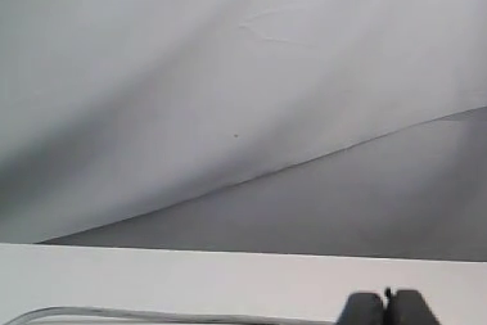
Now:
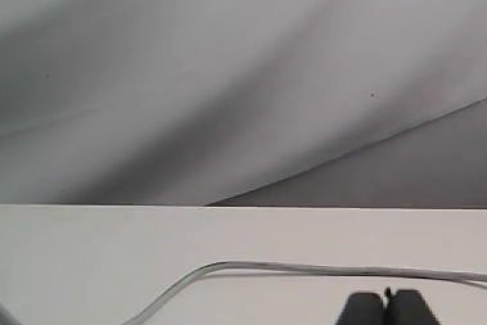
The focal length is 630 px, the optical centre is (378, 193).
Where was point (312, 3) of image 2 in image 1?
[176, 38]
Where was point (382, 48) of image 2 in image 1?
[247, 90]
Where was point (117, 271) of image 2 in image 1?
out of view
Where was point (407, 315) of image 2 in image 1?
on the gripper
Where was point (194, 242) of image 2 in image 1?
[21, 284]
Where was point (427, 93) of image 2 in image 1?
[291, 138]
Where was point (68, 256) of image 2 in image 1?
out of view
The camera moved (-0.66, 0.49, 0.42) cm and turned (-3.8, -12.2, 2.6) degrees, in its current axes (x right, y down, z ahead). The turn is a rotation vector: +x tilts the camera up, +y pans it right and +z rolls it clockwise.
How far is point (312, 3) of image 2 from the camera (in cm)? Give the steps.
In image 1: (176, 38)
Lens distortion: small
Corrected for the turn = (176, 38) rotated by (3.8, 12.2, -2.6) degrees = (307, 7)
Shift in x = 307 - 312 = -5 px, too small to triangulate
Depth by eye ~ 88.7 cm
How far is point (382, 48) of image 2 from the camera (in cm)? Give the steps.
In image 1: (247, 90)
Lens distortion: small
Corrected for the turn = (247, 90) rotated by (3.8, 12.2, -2.6) degrees = (377, 52)
Shift in x = 377 - 382 = -5 px, too small to triangulate
Depth by eye ~ 93.3 cm
